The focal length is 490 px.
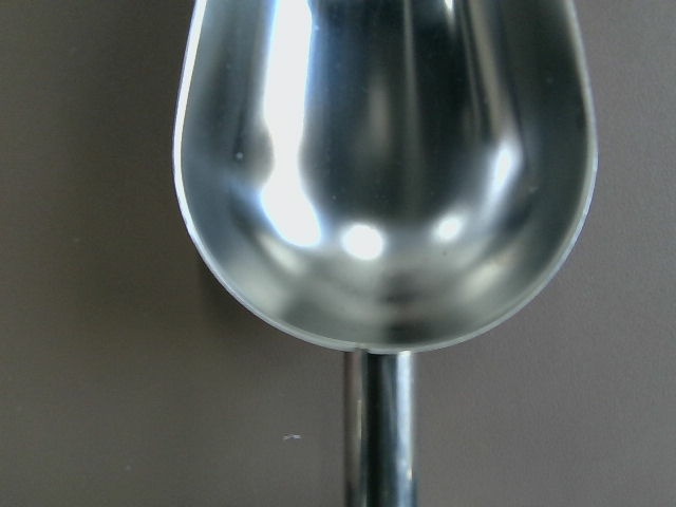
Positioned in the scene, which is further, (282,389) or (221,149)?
(282,389)

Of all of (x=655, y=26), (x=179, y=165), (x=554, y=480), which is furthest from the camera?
(x=554, y=480)

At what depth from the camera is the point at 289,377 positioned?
0.165 meters

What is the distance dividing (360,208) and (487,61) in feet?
0.170

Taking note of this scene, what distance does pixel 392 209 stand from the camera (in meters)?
0.134

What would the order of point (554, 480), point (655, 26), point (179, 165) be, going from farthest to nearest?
point (554, 480) > point (655, 26) > point (179, 165)

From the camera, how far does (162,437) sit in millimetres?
170

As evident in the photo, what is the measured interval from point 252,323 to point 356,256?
50 millimetres

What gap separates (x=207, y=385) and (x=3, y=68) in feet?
0.400

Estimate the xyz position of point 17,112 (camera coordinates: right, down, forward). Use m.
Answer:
(-0.104, -0.045, 0.157)

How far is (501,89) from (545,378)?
0.094 meters

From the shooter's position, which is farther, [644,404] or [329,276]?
[644,404]

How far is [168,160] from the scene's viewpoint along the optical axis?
15.7 cm

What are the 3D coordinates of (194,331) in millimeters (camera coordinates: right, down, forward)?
(-49, 27, 164)

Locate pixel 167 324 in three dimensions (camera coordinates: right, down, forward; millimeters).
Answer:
(-58, 25, 164)

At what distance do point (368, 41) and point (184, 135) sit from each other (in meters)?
0.055

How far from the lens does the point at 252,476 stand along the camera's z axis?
17.1cm

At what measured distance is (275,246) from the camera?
0.427ft

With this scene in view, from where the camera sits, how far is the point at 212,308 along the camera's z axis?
163 mm

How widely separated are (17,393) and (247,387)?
0.081 m

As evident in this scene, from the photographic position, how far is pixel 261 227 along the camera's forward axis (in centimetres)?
13.0

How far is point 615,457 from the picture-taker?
164mm
